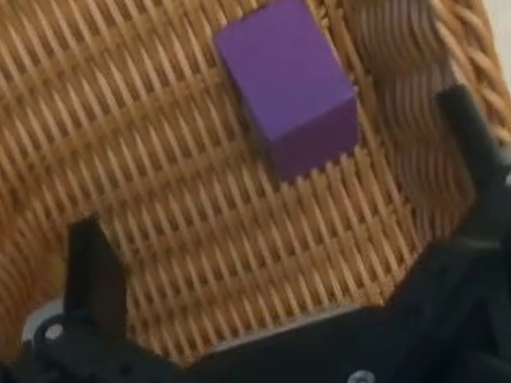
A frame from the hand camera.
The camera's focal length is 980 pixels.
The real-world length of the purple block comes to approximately 6 centimetres.
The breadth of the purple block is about 3 centimetres.
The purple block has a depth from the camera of 31 centimetres.
